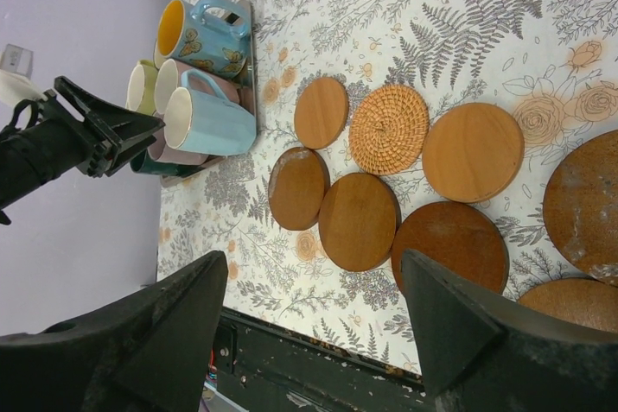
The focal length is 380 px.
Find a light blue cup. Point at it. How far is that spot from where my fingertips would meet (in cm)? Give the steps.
Where the fingertips would meet: at (313, 255), depth ≈ 14.9 cm
Light blue cup: at (211, 126), depth ≈ 49.0 cm
Ahead = object depth − fingertip depth = 49.0 − 14.9 = 34.1 cm
Right of the fingertips ≈ -13.6 cm
Down from the fingertips ≈ -12.7 cm
Distance = √(ahead² + right² + down²) = √(34.1² + (-13.6)² + (-12.7)²) = 38.8 cm
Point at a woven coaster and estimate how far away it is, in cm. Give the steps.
Pixel: (389, 127)
Opposite edges: (388, 85), (388, 174)
Span in the image = 174 − 85 = 89 px
Actual span ≈ 9.6 cm
Depth = focal length × actual span ÷ span in the image = 380 × 9.6 ÷ 89 = 41.0 cm
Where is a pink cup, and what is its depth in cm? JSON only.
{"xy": [173, 66], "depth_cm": 53.0}
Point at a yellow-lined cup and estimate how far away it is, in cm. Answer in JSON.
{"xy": [143, 79], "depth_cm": 61.5}
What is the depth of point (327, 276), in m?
0.455
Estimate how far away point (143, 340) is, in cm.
7.9
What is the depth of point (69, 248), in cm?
76.9
